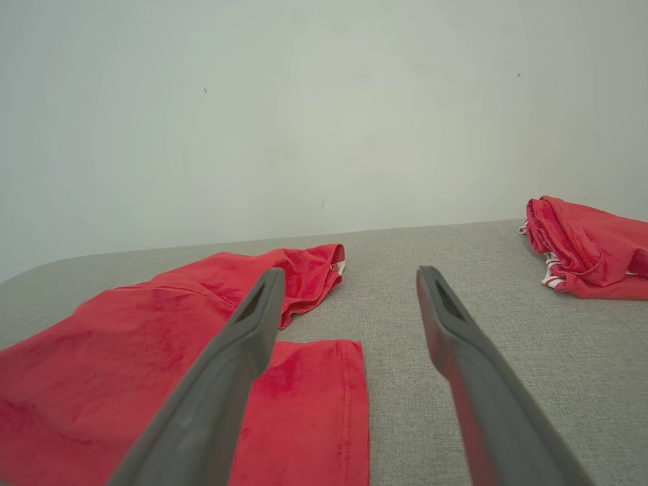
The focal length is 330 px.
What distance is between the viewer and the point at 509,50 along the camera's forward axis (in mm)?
547

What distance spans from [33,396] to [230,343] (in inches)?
9.99

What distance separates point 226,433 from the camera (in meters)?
0.066

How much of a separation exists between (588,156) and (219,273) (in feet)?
2.212

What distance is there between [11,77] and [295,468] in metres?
0.954

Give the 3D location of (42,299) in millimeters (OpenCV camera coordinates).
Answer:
(-375, 76, 470)

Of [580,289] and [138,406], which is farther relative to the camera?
[580,289]

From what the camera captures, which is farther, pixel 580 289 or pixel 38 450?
pixel 580 289

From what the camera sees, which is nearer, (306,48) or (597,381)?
(597,381)

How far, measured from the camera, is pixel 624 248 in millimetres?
274

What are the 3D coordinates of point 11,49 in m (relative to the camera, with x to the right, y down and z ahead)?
(-0.620, -0.384, 0.719)

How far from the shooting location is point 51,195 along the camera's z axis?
831mm

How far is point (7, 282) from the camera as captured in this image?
0.576m

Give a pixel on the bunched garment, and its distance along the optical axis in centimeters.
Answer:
(632, 253), 26.8 centimeters

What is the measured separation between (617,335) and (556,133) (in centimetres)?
48.1

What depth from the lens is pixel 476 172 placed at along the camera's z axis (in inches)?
24.78

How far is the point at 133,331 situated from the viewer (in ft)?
0.860

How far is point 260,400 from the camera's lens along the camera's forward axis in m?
0.243
